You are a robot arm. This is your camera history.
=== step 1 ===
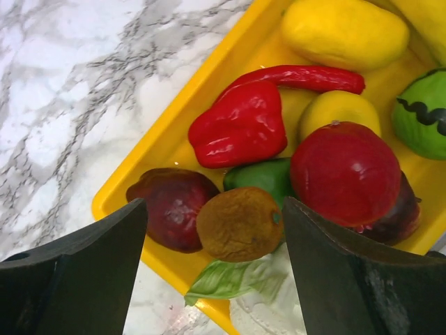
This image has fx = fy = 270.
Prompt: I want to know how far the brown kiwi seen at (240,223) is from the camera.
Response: Roughly 17.7 cm.

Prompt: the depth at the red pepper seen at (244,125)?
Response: Roughly 22.7 cm.

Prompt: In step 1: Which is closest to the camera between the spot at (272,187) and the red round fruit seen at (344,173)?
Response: The red round fruit seen at (344,173).

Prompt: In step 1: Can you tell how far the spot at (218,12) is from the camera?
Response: Roughly 29.2 cm.

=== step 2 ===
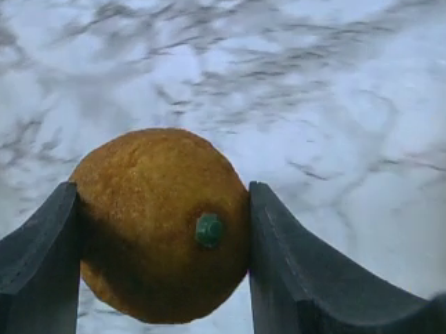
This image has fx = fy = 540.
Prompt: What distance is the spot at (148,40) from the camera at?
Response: Roughly 38.2 cm.

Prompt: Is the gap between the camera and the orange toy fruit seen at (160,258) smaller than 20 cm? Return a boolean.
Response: True

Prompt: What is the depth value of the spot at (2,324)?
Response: Roughly 5.5 cm.

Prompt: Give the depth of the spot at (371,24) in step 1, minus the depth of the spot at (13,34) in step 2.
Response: -23.3 cm.

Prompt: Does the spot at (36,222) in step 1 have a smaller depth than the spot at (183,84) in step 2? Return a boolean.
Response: True

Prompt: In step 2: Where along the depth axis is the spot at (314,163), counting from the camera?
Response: Roughly 32.1 cm.

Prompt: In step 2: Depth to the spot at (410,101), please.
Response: Roughly 29.0 cm.

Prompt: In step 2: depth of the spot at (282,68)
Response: Roughly 32.8 cm.

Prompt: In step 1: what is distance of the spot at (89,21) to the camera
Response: Roughly 29.7 cm.

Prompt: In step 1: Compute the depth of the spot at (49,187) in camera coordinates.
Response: Roughly 30.0 cm.

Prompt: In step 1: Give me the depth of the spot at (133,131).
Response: Roughly 29.6 cm.

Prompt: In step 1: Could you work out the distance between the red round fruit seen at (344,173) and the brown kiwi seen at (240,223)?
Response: Roughly 7.2 cm.

